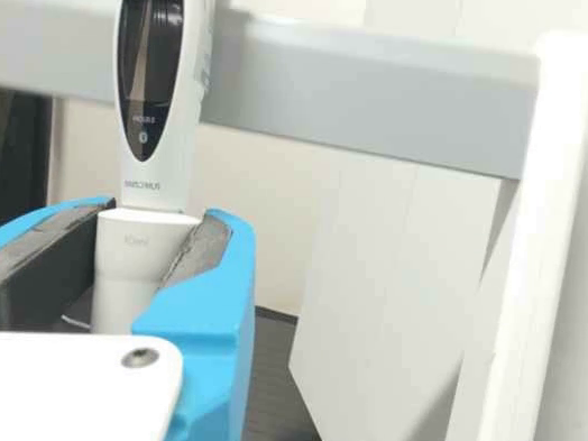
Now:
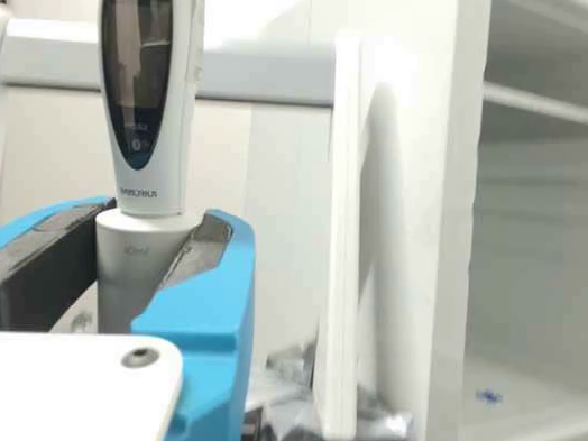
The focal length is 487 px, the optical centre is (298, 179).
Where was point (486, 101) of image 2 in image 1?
out of view
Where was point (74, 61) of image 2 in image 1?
[68, 52]
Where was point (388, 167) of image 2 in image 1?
out of view
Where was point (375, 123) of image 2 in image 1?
[577, 196]
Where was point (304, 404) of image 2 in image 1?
out of view
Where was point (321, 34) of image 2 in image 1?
out of view
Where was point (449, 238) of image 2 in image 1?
out of view
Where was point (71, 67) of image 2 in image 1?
[62, 64]
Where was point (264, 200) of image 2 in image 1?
[354, 209]
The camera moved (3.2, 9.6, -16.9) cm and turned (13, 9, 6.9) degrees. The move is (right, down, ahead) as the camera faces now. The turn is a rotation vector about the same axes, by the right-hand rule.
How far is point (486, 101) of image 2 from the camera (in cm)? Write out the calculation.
Same point in image 1: out of view, so can't triangulate
Estimated depth ≈ 40.5 cm
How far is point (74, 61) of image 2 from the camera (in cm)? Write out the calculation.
Same point in image 1: (68, 52)
Lens distortion: small
With the camera's turn undone = (68, 52) rotated by (-13, -9, -6.9) degrees = (-34, 194)
Parallax in y = 194 − 61 = 133 px
Pixels from centre = 194 − 179 = 15 px
Depth = (focal length × move down − pixels from centre × move ahead) ÷ parallax = (487 × 9.6 − 15 × (-16.9)) ÷ 133 = (4675.2 − (-253.5)) ÷ 133 = 4928.7 ÷ 133 = 37.1 cm
